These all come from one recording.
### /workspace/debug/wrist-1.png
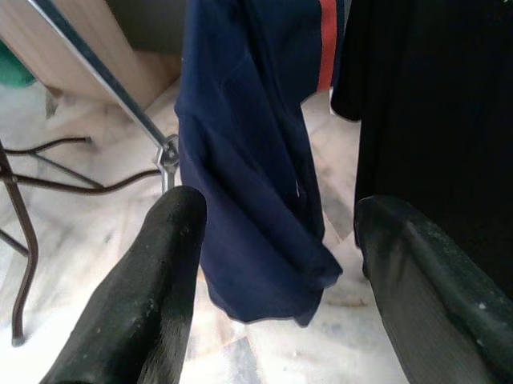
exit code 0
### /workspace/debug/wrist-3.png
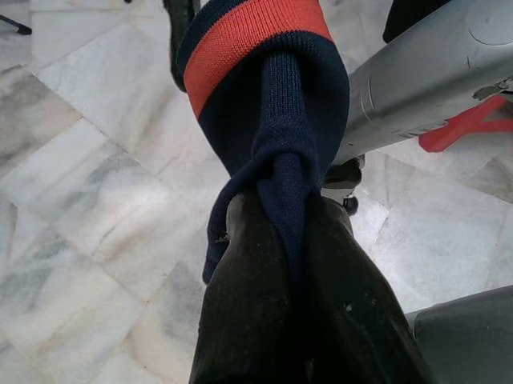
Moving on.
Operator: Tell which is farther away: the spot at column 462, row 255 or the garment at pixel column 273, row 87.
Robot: The spot at column 462, row 255, it's more distant.
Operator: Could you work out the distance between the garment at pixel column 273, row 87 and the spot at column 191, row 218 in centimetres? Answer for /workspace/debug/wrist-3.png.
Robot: That's roughly 80.6 centimeters.
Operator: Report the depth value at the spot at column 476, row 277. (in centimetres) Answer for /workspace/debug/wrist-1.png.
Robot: It's 6.1 centimeters away.
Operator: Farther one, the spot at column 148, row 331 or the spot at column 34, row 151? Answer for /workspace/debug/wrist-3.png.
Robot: The spot at column 34, row 151, it's more distant.
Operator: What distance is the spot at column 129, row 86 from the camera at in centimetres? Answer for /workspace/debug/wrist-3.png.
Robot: 97.0 centimeters from the camera.
